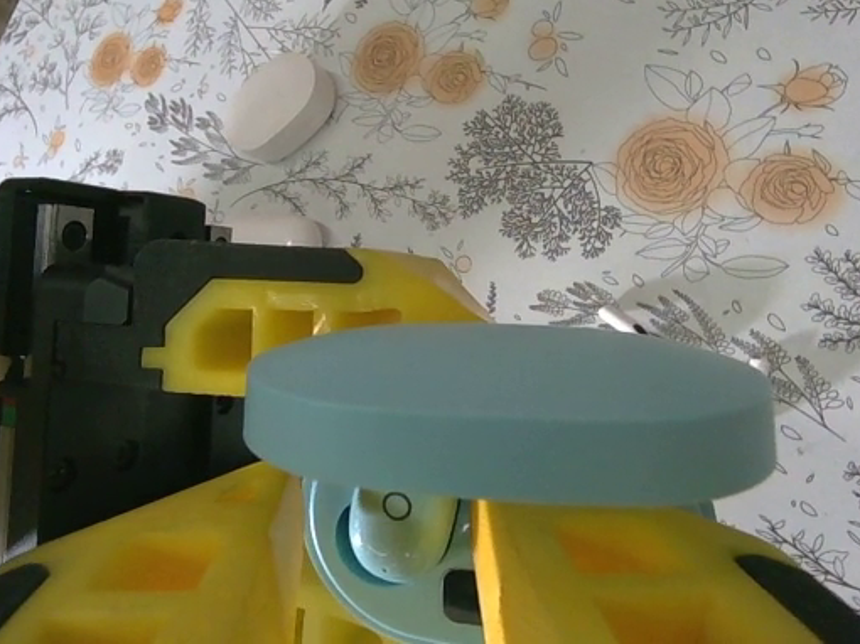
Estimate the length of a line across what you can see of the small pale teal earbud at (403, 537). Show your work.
Actual span ≈ 1.5 cm
Endpoints: (348, 532), (449, 542)
Span in pixels = √((449 - 348)² + (542 - 532)²) = 101 px
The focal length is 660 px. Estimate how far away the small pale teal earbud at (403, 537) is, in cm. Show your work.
Distance from the camera = focal length · actual span / span in pixels = 660 · 1.5 / 101 = 9.8 cm
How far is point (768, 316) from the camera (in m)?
0.229
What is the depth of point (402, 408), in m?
0.061
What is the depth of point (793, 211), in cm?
23.2
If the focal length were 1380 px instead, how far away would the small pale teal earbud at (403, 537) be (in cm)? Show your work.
Distance from the camera = focal length · actual span / span in pixels = 1380 · 1.5 / 101 = 20.5 cm
